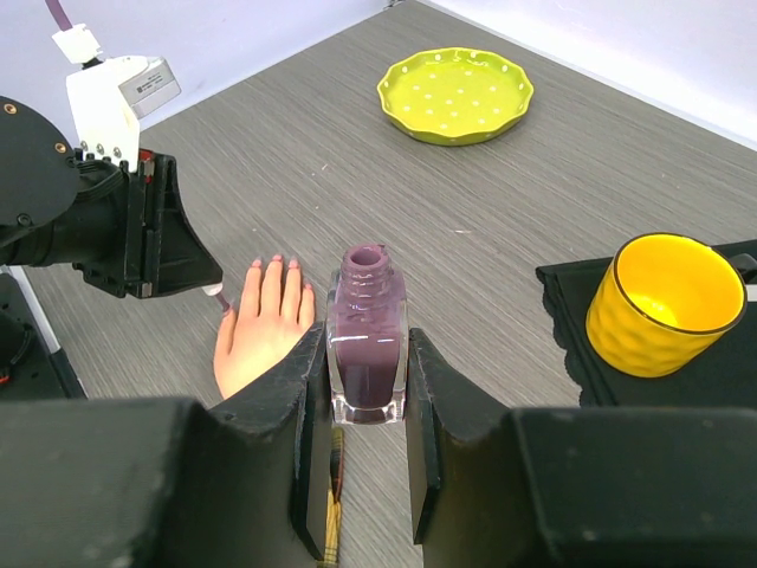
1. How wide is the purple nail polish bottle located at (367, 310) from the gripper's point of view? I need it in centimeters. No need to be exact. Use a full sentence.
Side to side, the width of the purple nail polish bottle located at (367, 310) is about 2 cm.
